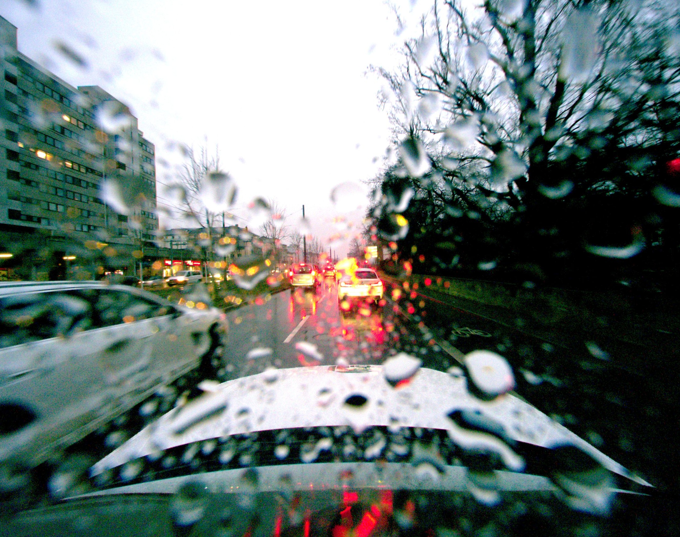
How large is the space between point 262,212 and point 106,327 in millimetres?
19754

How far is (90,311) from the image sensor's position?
2330 millimetres

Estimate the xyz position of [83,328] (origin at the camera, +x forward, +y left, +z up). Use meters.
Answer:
(2.26, 2.13, -0.49)

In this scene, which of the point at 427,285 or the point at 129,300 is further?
the point at 427,285

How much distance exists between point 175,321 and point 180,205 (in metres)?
9.89

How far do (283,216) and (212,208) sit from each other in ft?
33.4

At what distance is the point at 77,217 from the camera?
163 ft

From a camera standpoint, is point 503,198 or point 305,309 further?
point 305,309

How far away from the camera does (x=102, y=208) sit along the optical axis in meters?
54.5

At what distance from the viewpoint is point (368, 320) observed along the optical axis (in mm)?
9909

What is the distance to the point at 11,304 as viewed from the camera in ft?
6.20

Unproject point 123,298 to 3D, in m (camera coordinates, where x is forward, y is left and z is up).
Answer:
(2.79, 2.23, -0.30)

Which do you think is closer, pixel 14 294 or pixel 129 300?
pixel 14 294

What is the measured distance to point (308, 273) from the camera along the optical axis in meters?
17.6

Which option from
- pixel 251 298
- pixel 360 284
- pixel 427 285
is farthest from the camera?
pixel 427 285

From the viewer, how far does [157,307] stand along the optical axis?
3.00m

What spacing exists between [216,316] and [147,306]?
2.89 ft

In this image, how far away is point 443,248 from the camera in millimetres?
15178

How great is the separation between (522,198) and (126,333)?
46.8ft

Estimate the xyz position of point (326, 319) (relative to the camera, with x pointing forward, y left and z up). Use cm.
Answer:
(990, 45, -188)

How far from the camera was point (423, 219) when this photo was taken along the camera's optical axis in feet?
76.1

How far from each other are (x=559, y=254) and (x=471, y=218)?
24.3 ft

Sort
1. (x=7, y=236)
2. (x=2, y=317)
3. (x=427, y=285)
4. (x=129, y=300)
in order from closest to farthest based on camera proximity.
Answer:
1. (x=2, y=317)
2. (x=129, y=300)
3. (x=427, y=285)
4. (x=7, y=236)
